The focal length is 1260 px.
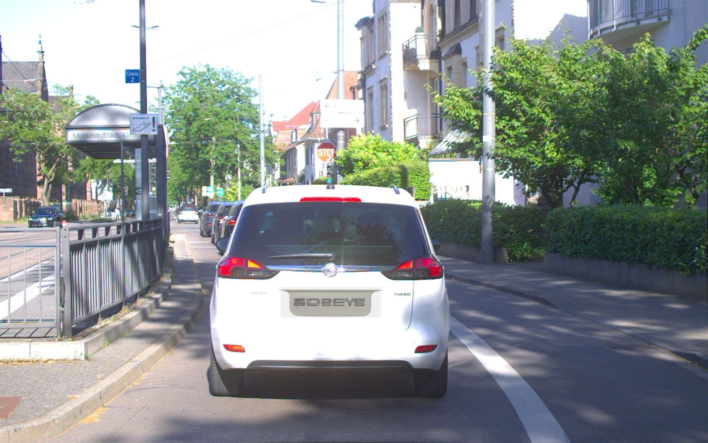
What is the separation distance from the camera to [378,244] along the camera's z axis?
892 cm

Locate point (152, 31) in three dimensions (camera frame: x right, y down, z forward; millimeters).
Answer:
(-2893, -2669, 18308)

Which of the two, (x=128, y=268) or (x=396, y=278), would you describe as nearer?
(x=396, y=278)

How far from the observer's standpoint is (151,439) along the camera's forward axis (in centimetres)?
820

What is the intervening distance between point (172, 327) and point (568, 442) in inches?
260

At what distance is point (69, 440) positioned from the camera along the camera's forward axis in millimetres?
8078

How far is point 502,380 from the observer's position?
10887mm

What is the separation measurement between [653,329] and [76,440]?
8.76 m

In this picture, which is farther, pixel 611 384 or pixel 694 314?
pixel 694 314

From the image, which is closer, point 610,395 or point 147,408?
point 147,408

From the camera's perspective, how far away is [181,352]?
12512 millimetres

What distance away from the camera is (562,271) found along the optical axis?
24.3 metres

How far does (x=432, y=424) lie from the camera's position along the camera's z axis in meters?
8.83

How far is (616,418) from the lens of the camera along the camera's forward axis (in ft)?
29.7

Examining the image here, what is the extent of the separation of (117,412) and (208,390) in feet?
3.93

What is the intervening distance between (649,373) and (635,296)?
751 cm

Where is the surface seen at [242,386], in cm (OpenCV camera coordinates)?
(-80, 124, 931)

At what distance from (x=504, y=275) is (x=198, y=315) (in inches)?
410

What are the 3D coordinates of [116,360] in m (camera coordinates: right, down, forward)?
(-2.07, 1.25, 11.09)

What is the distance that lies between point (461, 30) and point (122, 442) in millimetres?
49474

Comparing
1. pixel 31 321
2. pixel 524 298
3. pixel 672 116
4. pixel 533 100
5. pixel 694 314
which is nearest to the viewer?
pixel 31 321

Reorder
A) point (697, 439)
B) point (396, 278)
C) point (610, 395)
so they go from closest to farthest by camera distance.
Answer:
point (697, 439) < point (396, 278) < point (610, 395)

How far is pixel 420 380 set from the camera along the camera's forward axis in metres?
9.58
